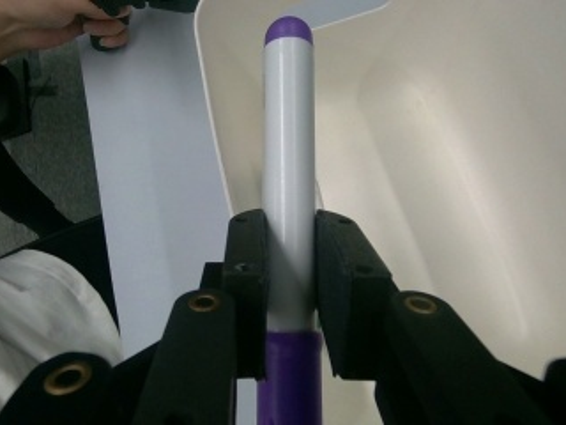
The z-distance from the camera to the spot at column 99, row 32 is 351 millimeters.
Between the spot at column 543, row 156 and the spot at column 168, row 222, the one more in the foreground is the spot at column 543, row 156.
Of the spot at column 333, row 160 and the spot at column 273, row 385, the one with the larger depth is the spot at column 333, row 160.
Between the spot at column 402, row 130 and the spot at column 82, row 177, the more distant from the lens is the spot at column 82, row 177.
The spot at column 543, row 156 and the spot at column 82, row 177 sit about 1179 millimeters from each other.
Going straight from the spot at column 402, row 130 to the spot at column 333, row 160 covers 62 millimeters.
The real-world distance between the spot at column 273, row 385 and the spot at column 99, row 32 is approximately 377 millimeters.
